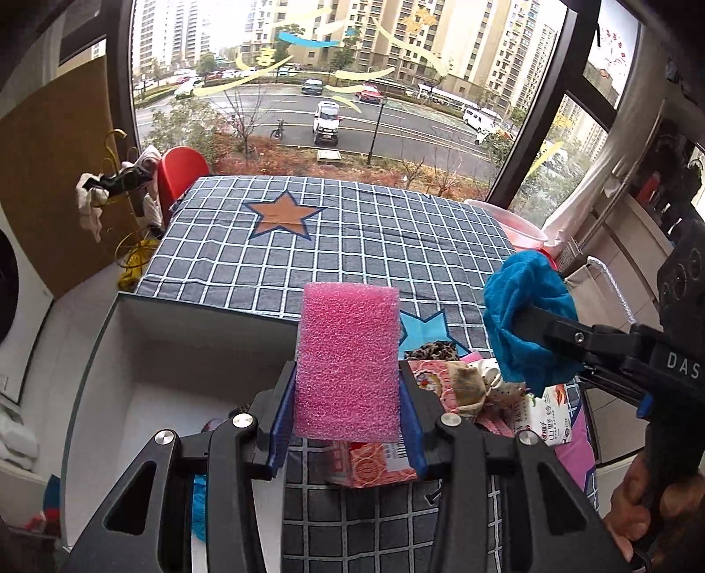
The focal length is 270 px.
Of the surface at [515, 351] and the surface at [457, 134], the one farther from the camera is the surface at [457, 134].
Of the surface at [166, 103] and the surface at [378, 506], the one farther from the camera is the surface at [166, 103].
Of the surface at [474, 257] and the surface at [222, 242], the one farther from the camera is the surface at [474, 257].
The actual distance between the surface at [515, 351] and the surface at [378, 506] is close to 22.3cm.
